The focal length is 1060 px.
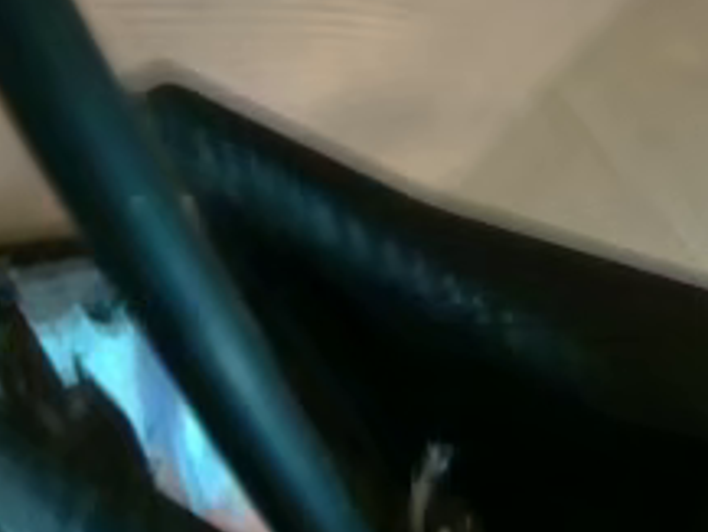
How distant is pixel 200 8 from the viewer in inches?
20.80

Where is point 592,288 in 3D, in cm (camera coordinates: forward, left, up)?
(12.4, -2.8, -0.3)

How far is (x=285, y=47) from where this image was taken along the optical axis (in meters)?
0.611

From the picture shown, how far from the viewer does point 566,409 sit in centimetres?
12.5

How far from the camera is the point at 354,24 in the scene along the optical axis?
2.092 ft

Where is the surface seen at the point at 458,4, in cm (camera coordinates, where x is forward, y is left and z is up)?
(70.5, -7.1, 17.8)

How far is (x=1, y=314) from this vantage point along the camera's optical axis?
0.583m

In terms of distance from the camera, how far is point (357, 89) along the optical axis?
72.0 centimetres

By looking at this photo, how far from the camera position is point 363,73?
70.7cm

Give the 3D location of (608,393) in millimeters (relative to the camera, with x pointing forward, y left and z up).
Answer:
(120, -29, -14)

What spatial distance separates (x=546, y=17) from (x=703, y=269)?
0.267m

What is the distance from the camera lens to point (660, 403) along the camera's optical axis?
12.0cm

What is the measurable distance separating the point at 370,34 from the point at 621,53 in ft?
1.130

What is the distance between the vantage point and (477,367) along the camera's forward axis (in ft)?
0.410
